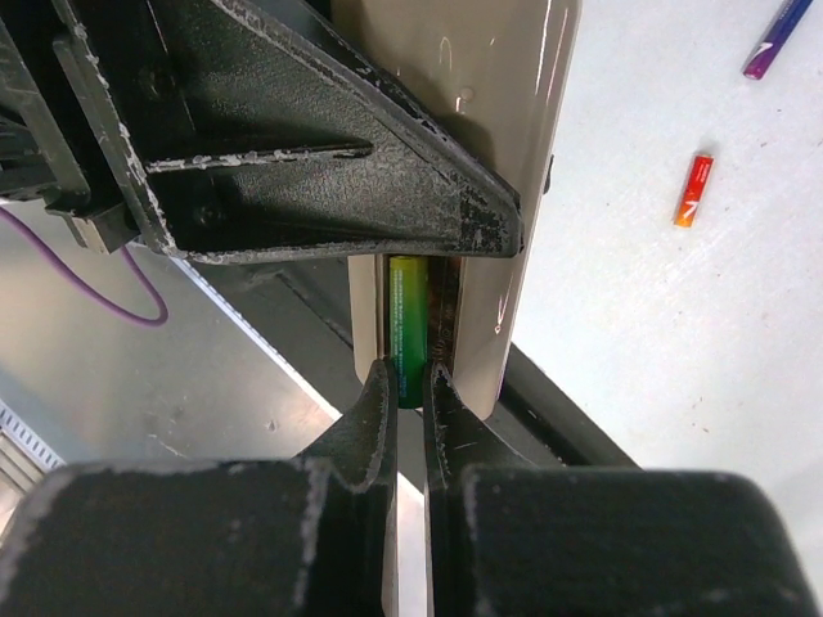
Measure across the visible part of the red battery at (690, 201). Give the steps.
Actual size ≈ 4.4 cm
Edges: (682, 226), (705, 156)
Size in pixels = √((705 - 682)² + (226 - 156)²) = 74 px
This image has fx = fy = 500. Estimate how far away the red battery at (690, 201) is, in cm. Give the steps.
Distance = focal length · actual size / size in pixels = 500 · 4.4 / 74 = 29.7 cm
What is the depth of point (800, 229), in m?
0.305
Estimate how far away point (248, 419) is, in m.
0.484
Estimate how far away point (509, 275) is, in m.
0.127
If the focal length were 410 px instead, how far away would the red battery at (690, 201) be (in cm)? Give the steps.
Distance = focal length · actual size / size in pixels = 410 · 4.4 / 74 = 24.4 cm
